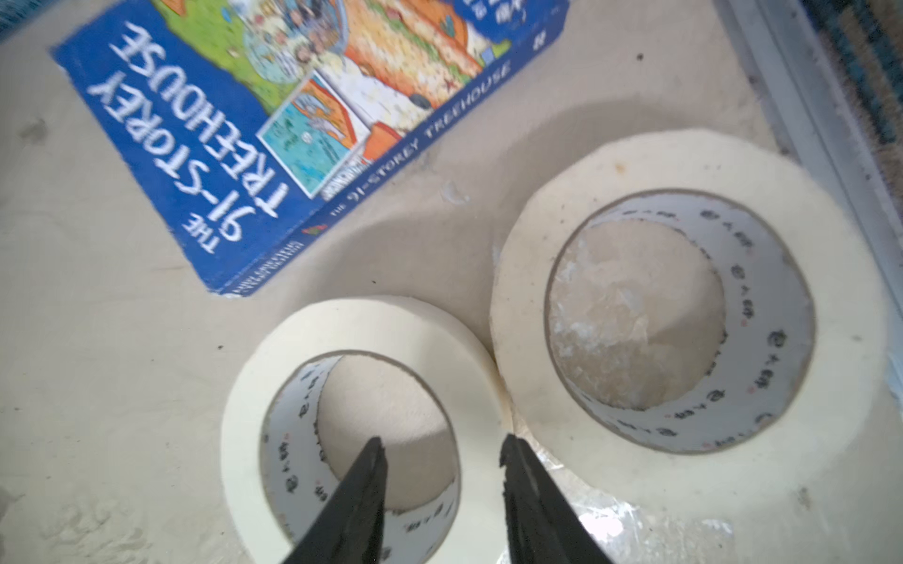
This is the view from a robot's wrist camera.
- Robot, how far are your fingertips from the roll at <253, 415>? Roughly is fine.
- 80 mm
